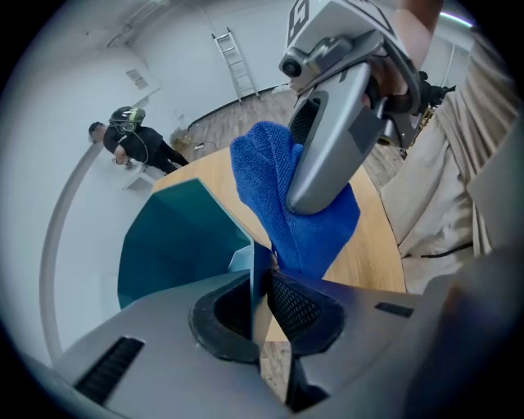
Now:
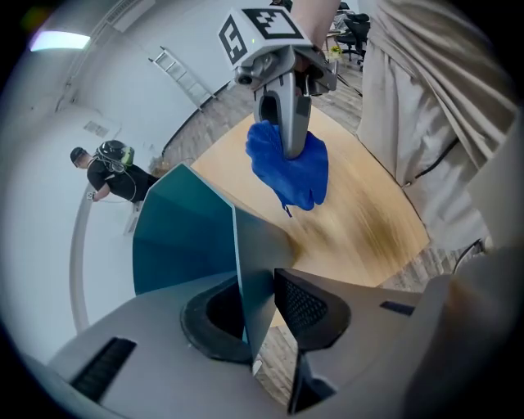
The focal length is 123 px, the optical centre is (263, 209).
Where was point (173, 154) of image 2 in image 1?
[198, 132]
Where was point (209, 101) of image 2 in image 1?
[250, 97]
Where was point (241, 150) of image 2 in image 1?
hidden
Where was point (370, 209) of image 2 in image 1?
[366, 265]
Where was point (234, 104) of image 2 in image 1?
[273, 109]
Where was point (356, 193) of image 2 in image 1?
[359, 246]
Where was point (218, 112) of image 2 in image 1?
[255, 110]
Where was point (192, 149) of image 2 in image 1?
[218, 135]
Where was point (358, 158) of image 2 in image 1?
[373, 213]
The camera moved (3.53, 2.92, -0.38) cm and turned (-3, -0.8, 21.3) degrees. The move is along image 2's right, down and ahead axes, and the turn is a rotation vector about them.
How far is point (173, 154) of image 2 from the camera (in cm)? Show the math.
Match in image 1: (198, 132)
Lens distortion: too large to triangulate
Depth by eye ~ 264.2 cm
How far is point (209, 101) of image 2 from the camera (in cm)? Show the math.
Match in image 1: (250, 97)
Lens distortion: too large to triangulate
Depth by eye ~ 265.7 cm
